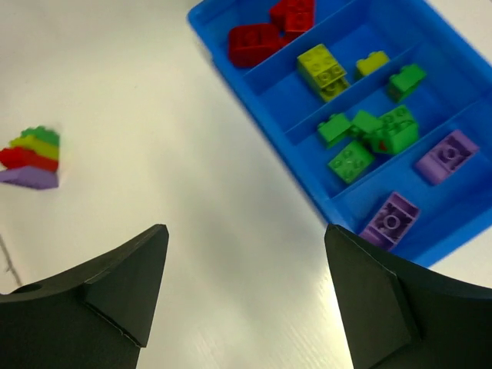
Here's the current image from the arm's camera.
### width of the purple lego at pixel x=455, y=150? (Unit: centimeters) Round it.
about 3 cm

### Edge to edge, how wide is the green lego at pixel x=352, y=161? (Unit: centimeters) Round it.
about 4 cm

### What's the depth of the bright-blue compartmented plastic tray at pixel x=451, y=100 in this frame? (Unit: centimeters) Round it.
about 32 cm

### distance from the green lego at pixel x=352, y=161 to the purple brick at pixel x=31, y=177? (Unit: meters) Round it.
about 0.39 m

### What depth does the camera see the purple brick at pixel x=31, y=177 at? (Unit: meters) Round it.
about 0.37 m

